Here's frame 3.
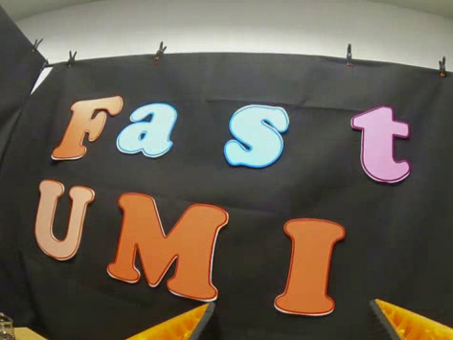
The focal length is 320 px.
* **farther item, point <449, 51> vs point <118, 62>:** point <449, 51>
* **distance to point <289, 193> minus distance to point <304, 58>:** -254 mm
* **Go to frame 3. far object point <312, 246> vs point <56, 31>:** point <56, 31>
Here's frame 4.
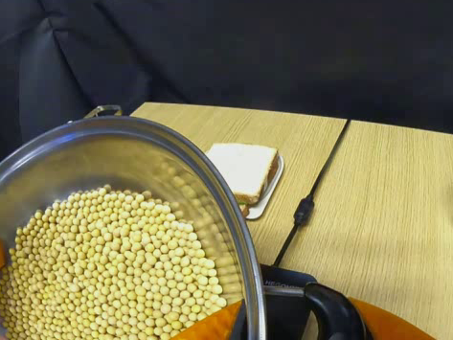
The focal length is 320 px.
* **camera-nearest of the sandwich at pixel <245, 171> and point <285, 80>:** the sandwich at pixel <245, 171>
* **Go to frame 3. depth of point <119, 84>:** 1173 mm
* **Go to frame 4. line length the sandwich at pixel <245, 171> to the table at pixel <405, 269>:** 235 mm
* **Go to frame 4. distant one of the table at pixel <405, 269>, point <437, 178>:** point <437, 178>
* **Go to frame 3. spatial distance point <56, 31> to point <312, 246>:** 3159 mm
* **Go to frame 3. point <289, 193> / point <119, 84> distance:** 857 mm
